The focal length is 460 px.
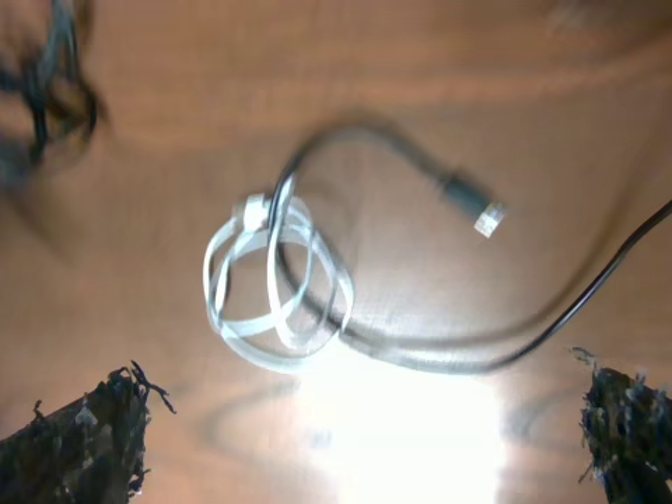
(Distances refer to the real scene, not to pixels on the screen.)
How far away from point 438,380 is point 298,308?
0.355 feet

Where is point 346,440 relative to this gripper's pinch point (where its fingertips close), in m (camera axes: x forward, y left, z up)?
(0.239, -0.004, -0.104)

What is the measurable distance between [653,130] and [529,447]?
21.4 cm

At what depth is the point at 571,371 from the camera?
0.935ft

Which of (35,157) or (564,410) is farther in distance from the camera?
(35,157)

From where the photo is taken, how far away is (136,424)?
0.10 m

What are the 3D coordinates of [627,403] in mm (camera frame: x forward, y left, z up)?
(79, -53, -27)

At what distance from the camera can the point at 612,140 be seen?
254 mm

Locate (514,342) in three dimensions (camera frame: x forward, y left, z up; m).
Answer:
(0.290, -0.116, -0.059)

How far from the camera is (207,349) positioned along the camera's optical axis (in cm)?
34.7

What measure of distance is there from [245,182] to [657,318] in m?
0.28

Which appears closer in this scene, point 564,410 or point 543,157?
point 543,157

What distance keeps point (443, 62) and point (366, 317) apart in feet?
0.56

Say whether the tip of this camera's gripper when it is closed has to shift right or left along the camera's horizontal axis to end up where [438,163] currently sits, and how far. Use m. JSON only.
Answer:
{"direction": "right", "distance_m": 0.061}

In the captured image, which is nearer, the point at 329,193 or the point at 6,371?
the point at 329,193

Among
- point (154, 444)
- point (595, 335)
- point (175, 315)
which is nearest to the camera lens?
point (595, 335)

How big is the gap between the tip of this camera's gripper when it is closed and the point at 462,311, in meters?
0.21

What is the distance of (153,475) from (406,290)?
0.27 meters

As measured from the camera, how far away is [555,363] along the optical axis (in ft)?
0.94

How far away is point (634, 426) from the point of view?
77 mm

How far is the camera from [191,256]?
1.099ft

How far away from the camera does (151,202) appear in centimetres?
33.4

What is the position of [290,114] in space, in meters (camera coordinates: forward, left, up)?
(0.297, 0.029, 0.090)

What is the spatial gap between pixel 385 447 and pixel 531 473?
0.10 m

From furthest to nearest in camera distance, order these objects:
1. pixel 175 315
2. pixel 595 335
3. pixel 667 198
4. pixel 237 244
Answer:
pixel 175 315 → pixel 237 244 → pixel 595 335 → pixel 667 198

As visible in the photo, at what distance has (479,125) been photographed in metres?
0.27

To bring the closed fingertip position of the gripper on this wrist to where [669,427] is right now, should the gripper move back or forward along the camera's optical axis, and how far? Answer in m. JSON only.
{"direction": "back", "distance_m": 0.026}
